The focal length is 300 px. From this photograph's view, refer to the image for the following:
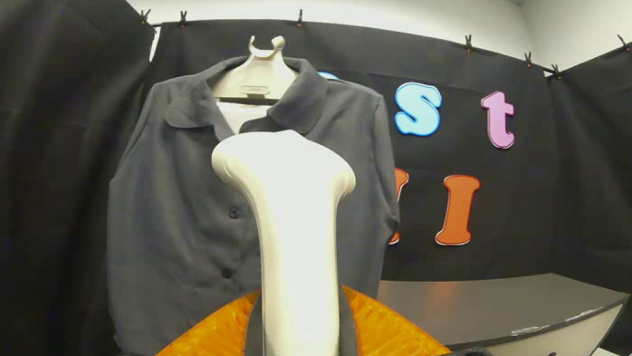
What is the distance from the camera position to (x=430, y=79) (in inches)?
47.06

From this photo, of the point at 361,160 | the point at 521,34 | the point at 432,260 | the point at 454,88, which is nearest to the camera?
the point at 361,160

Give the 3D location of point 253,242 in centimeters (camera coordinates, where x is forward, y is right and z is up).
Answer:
(39.4, -8.6, -10.2)

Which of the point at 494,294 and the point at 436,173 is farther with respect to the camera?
the point at 436,173

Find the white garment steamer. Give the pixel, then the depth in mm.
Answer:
(292, 257), 119 mm

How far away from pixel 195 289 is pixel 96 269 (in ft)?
2.60

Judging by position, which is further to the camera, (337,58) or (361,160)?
(337,58)

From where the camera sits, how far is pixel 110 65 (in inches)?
37.44

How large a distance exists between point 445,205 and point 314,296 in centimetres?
113.4

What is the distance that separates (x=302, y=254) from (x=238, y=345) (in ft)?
0.17

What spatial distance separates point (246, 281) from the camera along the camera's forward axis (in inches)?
15.06

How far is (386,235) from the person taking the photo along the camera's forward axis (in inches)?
14.83

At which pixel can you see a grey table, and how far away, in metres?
[495,307], 0.442 metres

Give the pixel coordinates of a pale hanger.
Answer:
(257, 74)

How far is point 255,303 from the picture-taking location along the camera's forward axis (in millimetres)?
118

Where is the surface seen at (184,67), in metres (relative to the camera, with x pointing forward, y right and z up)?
(1.292, -0.660, 0.636)

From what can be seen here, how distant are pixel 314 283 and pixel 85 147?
1.10 metres

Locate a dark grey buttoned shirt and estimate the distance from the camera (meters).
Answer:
(187, 211), 0.405 meters

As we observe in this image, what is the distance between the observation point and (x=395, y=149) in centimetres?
113.5

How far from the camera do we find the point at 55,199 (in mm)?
659

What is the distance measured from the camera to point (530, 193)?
1.12 metres
